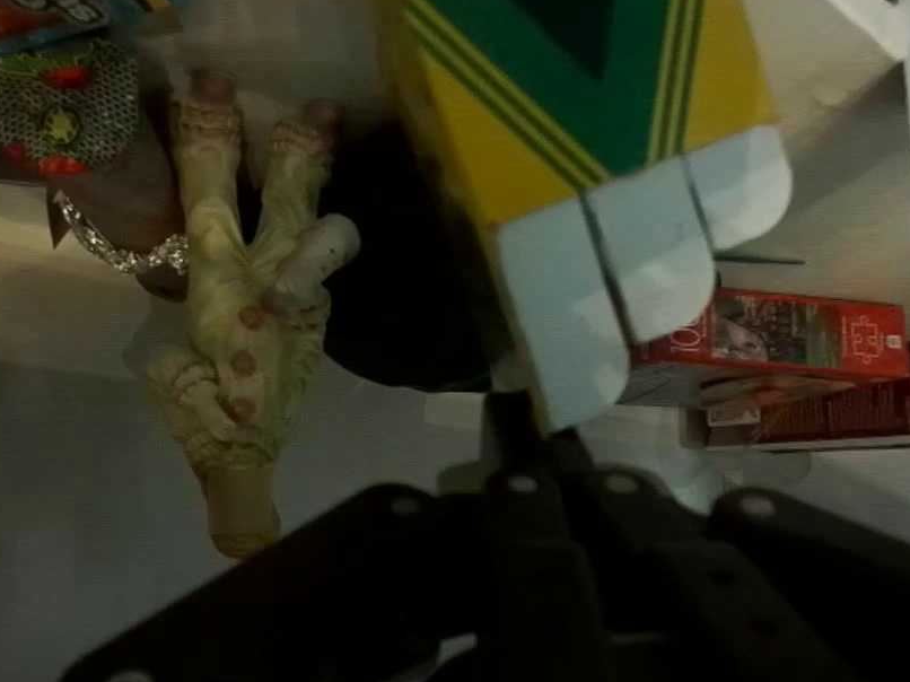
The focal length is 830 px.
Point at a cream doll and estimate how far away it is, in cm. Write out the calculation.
Pixel: (230, 379)
Edges: (230, 555), (266, 171)
Size in pixels = sqrt((266 - 230)**2 + (555 - 171)**2) = 386 px
Actual size ~ 16.1 cm
Distance = focal length * actual size / size in pixels = 830 * 16.1 / 386 = 34.6 cm
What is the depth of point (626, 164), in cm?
13.2
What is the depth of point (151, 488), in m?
0.515
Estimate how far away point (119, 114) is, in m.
0.263
